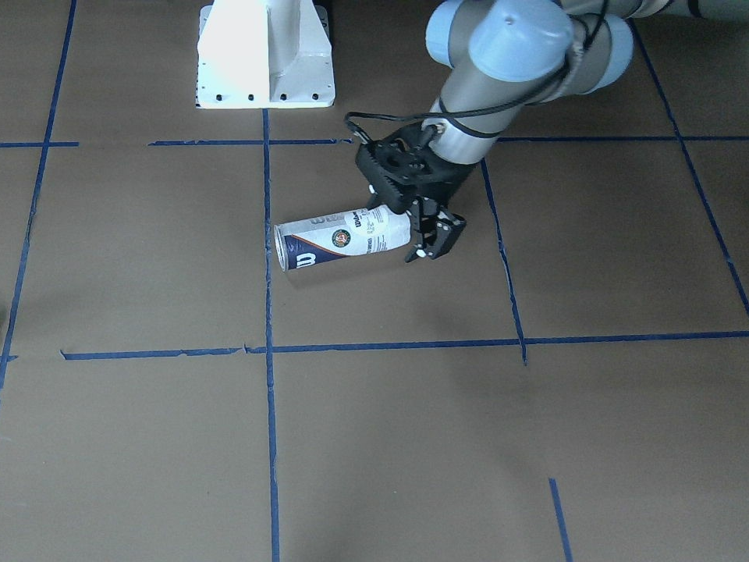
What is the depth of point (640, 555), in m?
0.736
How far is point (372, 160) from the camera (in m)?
0.554
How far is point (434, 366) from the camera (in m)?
0.839
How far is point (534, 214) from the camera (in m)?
0.961
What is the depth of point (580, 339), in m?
0.861
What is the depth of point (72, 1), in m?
1.118
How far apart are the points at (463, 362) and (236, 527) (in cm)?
41.3
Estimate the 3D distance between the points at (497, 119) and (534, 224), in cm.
49.7
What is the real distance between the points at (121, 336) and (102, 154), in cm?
35.3
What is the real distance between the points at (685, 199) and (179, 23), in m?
1.035
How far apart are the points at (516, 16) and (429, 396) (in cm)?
53.7
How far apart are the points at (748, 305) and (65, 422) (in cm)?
110.8
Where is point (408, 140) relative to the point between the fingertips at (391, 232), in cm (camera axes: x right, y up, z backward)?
-0.6, 8.2, 15.6
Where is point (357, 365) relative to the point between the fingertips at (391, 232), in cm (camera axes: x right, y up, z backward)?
-3.6, -19.5, -10.0
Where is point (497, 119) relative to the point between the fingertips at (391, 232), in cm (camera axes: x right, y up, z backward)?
6.7, 8.6, 21.5
